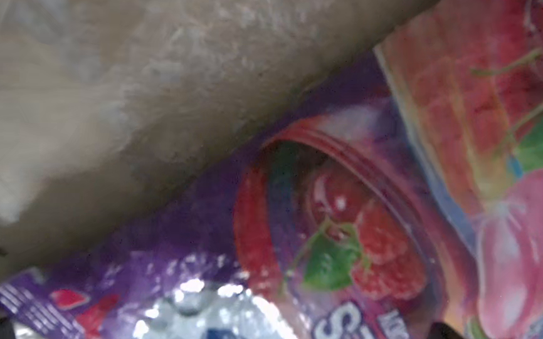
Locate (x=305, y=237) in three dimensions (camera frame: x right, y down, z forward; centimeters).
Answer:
(0.6, 1.3, 9.2)

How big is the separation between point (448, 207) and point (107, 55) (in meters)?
0.08

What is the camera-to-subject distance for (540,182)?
0.11 m

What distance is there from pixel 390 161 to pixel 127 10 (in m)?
0.06

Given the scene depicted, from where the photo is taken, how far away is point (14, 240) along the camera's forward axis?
0.298ft

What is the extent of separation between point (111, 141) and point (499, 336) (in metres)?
0.10

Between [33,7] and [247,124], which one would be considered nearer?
[33,7]

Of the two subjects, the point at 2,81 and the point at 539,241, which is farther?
the point at 539,241

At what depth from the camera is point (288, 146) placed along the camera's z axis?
90 millimetres

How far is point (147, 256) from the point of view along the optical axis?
86 millimetres

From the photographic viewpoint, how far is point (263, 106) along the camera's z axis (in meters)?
0.10

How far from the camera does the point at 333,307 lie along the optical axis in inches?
3.85

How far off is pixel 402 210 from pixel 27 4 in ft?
0.28

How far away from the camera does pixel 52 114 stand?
0.272ft

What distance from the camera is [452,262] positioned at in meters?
0.10

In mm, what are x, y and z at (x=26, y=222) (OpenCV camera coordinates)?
(-55, 11, 90)

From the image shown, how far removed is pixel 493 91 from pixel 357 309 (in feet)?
0.17

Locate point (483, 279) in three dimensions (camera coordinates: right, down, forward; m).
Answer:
(0.048, 0.023, 0.110)

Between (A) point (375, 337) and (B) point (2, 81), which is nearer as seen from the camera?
(B) point (2, 81)

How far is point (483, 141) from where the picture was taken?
3.90 inches
